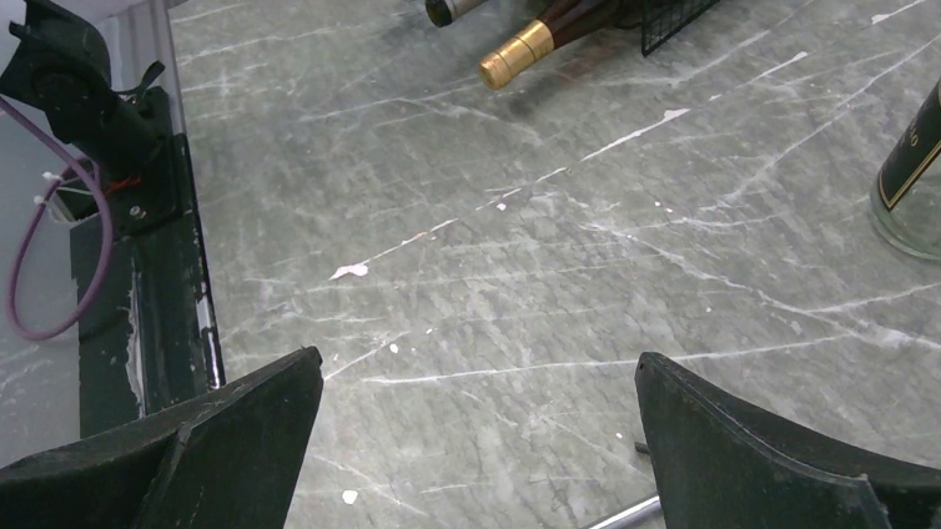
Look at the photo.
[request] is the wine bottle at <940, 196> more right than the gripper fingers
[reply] Yes
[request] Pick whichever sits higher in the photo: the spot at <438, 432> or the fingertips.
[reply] The fingertips are higher in the photo.
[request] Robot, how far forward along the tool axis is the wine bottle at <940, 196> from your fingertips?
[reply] Close to 16.0cm.
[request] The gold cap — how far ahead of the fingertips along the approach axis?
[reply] The gold cap: 36.6cm.
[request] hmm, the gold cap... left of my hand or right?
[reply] Right, no doubt.
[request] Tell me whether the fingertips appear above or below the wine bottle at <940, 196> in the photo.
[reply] In the photo, the fingertips are below the wine bottle at <940, 196>.
